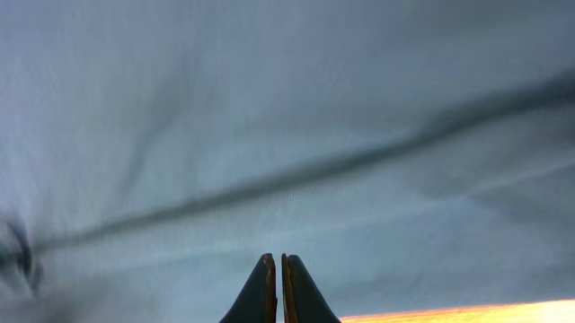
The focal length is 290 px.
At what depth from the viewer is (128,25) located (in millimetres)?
195

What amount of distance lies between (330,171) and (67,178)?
214mm

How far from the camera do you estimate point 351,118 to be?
17.6cm

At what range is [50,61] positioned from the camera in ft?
0.706

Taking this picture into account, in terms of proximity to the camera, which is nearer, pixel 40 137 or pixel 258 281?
pixel 258 281

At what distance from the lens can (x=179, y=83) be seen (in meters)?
0.197

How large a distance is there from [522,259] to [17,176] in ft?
1.258

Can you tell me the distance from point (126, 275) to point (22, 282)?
0.126 meters

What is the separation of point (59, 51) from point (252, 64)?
149 millimetres

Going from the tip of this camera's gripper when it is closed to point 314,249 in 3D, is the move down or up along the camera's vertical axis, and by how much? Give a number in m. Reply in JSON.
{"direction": "down", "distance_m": 0.027}

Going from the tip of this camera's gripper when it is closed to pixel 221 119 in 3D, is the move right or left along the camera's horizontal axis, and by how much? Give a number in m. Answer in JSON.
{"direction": "left", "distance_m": 0.042}

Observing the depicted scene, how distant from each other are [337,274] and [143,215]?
15.5 centimetres

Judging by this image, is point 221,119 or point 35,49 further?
point 35,49

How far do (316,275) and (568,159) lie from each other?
162 millimetres

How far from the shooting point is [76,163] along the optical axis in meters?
0.233

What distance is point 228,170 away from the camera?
20.3 centimetres

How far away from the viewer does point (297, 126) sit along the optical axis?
7.26 inches

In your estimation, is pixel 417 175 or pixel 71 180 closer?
pixel 417 175

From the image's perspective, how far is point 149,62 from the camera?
7.79 inches

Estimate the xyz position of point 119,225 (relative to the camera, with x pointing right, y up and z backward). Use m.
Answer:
(-0.135, -0.053, -0.237)

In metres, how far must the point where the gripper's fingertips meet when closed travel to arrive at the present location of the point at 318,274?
0.123

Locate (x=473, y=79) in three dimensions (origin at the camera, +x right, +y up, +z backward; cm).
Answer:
(10.2, 4.4, -15.6)

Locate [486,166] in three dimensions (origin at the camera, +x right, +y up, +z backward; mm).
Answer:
(114, -3, -164)

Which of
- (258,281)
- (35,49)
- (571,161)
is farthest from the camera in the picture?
(35,49)

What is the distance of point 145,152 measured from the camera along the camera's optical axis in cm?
21.5

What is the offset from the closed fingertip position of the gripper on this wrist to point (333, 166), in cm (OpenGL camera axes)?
(3.1, 3.1, -9.1)

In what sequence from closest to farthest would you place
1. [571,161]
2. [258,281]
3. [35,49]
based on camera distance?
1. [258,281]
2. [571,161]
3. [35,49]
